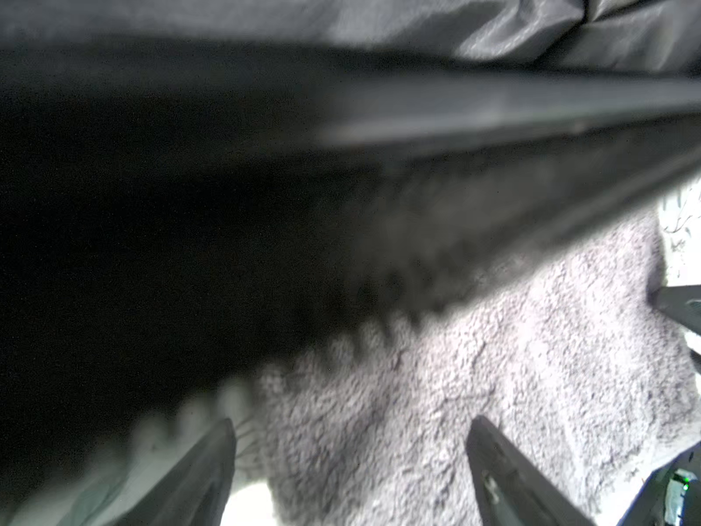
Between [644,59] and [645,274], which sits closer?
[644,59]

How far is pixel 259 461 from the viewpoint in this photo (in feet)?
0.345

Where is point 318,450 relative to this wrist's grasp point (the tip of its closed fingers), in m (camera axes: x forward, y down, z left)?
(0.013, 0.013, 0.011)

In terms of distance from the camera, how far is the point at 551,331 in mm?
155

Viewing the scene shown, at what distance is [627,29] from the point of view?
0.491 feet

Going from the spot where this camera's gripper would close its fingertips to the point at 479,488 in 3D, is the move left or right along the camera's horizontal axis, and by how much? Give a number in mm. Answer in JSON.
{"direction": "right", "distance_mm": 38}

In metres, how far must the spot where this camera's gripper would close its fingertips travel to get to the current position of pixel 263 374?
0.035

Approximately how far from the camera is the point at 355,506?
0.107 m

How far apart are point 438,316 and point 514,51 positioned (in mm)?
141

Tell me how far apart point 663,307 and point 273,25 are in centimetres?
26.7

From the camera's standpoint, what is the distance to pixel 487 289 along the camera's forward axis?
0.133m

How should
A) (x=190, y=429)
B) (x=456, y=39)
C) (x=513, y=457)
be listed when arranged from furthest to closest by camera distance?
(x=456, y=39), (x=190, y=429), (x=513, y=457)

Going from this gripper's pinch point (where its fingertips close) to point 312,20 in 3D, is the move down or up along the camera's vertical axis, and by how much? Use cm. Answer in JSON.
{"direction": "up", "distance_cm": 13.3}

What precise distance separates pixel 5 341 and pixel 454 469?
15.4 cm

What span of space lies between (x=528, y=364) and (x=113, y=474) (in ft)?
0.558

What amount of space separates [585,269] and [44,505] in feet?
0.787

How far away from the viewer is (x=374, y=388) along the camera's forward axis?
11.5 centimetres

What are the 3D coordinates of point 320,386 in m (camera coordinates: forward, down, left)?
(0.110, 0.043, 0.011)

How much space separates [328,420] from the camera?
10.9 centimetres

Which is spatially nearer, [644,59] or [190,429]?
[190,429]

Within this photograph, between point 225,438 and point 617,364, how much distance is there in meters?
0.221

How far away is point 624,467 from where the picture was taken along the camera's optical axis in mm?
168

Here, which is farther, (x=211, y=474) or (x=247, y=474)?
(x=247, y=474)

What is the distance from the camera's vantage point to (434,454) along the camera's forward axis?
0.396 feet

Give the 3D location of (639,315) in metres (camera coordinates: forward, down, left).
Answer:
(0.194, 0.032, -0.190)

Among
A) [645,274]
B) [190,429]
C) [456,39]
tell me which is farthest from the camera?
[645,274]

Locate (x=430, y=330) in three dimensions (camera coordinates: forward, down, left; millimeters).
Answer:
(124, 27, -34)
